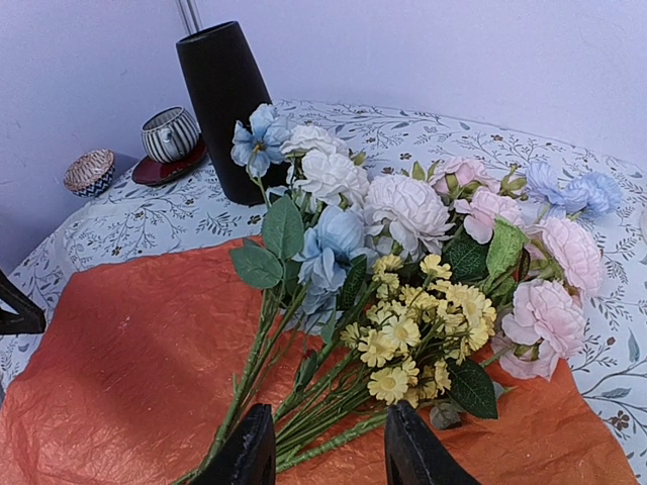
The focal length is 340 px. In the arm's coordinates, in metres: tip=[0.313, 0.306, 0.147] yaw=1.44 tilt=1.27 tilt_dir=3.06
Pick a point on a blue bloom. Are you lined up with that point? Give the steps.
Blue bloom: pixel (257, 149)
Spot straight below the gripper: (368, 475)
Gap right in the image ≈ -0.079 m
Gap up in the image ≈ 0.287 m
Image right, in the arm's axes = (cos(yaw), sin(yaw)) = (cos(1.44), sin(1.44)) = (0.130, 0.991)
Image up, in the arm's axes = (-sin(yaw), cos(yaw)) = (-0.991, 0.130)
Move = gap right * image right + gap up * image up = -0.079 * (0.130, 0.991) + 0.287 * (-0.991, 0.130) = (-0.295, -0.041) m
New position = tip + move = (0.313, 0.306) + (-0.295, -0.041) = (0.018, 0.265) m
Distance to move = sqrt((-0.295)^2 + (-0.041)^2) = 0.298 m
Lined up (within 0.02 m)? 0.298 >= 0.02, so no
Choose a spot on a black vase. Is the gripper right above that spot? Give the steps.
Black vase: pixel (223, 78)
Spot straight below the gripper: (368, 475)
Gap right in the image ≈ -0.096 m
Gap up in the image ≈ 0.310 m
Image right, in the arm's axes = (cos(yaw), sin(yaw)) = (cos(1.44), sin(1.44)) = (0.130, 0.991)
Image up, in the arm's axes = (-sin(yaw), cos(yaw)) = (-0.991, 0.130)
Move = gap right * image right + gap up * image up = -0.096 * (0.130, 0.991) + 0.310 * (-0.991, 0.130) = (-0.320, -0.055) m
New position = tip + move = (0.313, 0.306) + (-0.320, -0.055) = (-0.007, 0.251) m
Distance to move = sqrt((-0.320)^2 + (-0.055)^2) = 0.325 m
Lined up (within 0.02 m)? 0.325 >= 0.02, so no
